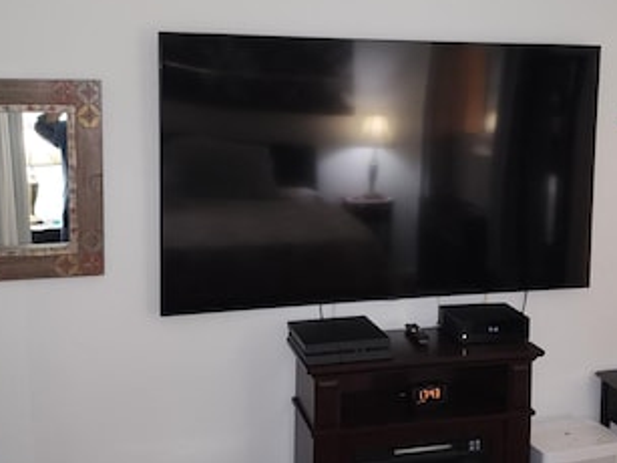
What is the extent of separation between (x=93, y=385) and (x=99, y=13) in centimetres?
127

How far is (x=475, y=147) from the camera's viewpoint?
3402 millimetres

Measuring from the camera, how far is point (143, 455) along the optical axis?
3.36m

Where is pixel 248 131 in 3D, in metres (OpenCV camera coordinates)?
(-0.20, -0.34, 3.17)

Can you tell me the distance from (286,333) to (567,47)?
4.94ft

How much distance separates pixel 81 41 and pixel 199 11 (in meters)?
0.41

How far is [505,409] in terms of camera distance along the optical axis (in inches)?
128

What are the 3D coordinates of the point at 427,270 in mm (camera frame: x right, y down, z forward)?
(443, 145, 3429)

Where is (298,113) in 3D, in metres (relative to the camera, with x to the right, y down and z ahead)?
(-0.03, -0.41, 3.20)

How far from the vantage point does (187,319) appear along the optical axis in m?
3.33

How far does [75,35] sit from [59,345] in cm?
104

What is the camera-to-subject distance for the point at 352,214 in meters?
3.32

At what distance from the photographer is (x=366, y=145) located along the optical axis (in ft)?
10.8

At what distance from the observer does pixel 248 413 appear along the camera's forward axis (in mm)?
3443

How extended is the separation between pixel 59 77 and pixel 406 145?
1218mm

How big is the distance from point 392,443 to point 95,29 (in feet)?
5.62

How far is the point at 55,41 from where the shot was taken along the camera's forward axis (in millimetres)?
3091

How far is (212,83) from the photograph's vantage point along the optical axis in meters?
3.10
